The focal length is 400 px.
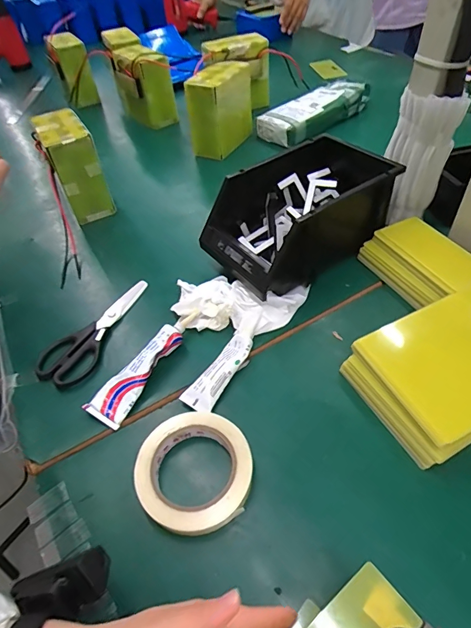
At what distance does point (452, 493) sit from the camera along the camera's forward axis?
382 mm

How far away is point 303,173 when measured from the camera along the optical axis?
0.62 meters

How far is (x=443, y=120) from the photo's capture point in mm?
489

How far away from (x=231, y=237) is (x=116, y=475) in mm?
368

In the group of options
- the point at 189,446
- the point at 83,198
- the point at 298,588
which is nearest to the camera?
the point at 298,588

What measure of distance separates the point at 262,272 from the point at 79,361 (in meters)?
0.26

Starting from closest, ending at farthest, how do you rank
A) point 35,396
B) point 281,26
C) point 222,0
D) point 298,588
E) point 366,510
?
point 298,588 → point 366,510 → point 35,396 → point 281,26 → point 222,0

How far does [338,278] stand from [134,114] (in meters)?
0.70

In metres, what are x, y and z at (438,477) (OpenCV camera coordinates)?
(0.199, 0.161, 0.393)

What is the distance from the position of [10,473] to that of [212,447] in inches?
37.58

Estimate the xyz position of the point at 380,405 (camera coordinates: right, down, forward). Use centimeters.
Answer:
(15.4, 9.7, 42.5)

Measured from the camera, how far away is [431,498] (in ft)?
1.25

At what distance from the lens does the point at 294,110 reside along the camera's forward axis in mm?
876

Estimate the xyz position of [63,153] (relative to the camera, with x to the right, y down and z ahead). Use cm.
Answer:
(-26.8, -25.1, 62.5)

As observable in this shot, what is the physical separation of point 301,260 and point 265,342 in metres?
0.12

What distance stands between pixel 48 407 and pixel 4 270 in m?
0.28

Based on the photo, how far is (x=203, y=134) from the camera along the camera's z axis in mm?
822

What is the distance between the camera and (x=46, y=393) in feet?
1.57

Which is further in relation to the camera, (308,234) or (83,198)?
(83,198)

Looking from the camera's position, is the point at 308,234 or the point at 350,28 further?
the point at 350,28

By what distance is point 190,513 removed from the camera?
14.16 inches

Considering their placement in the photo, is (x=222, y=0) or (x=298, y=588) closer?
(x=298, y=588)

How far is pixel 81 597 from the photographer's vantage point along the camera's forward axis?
29.5 cm
